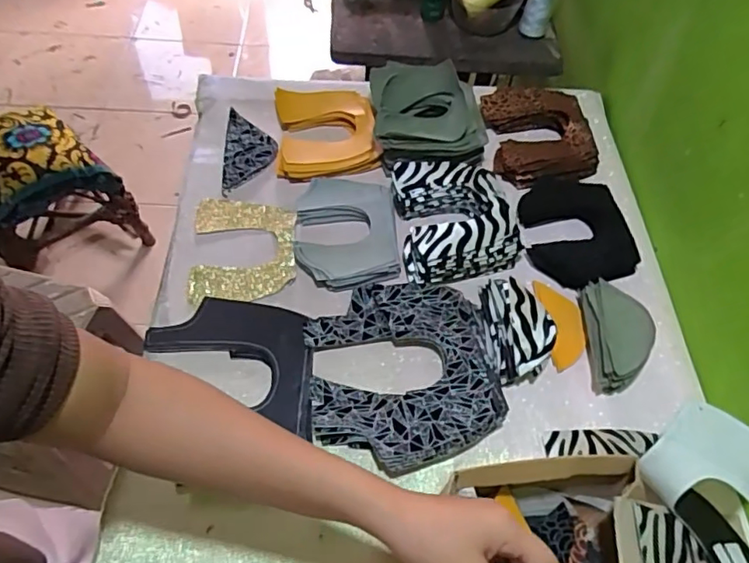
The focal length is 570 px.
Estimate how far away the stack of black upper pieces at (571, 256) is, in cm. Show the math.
Opposite edges: (526, 253), (639, 253)
Physical size: about 14.4 cm
Apparent size = 639 - 526 = 113 px
Distance = focal length * physical size / apparent size = 570 * 14.4 / 113 = 72.6 cm
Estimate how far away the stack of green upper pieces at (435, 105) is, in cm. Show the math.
Opposite edges: (374, 132), (486, 132)
Physical size: about 15.6 cm
Apparent size = 486 - 374 = 112 px
Distance = focal length * physical size / apparent size = 570 * 15.6 / 112 = 79.4 cm
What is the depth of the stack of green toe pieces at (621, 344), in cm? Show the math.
Opposite edges: (601, 278), (620, 391)
Physical size: about 12.7 cm
Apparent size = sqrt((620 - 601)^2 + (391 - 278)^2) = 115 px
Distance = focal length * physical size / apparent size = 570 * 12.7 / 115 = 62.9 cm
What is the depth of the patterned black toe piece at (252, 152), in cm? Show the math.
Opposite edges: (235, 109), (224, 196)
Physical size: about 12.0 cm
Apparent size = sqrt((235 - 224)^2 + (196 - 109)^2) = 88 px
Distance = focal length * physical size / apparent size = 570 * 12.0 / 88 = 77.7 cm
